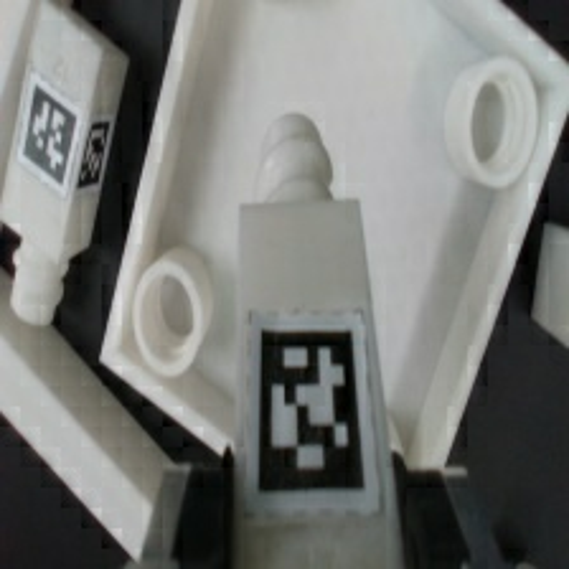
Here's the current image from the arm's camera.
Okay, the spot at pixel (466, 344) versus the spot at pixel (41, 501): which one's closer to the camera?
The spot at pixel (466, 344).
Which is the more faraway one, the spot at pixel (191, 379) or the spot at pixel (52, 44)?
The spot at pixel (191, 379).
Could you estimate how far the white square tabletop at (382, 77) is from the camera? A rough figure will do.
0.21 meters.
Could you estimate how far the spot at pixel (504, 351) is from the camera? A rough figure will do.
0.23 meters.
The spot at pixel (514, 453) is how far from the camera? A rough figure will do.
0.23 meters.
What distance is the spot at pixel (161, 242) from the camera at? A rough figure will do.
0.22 meters.
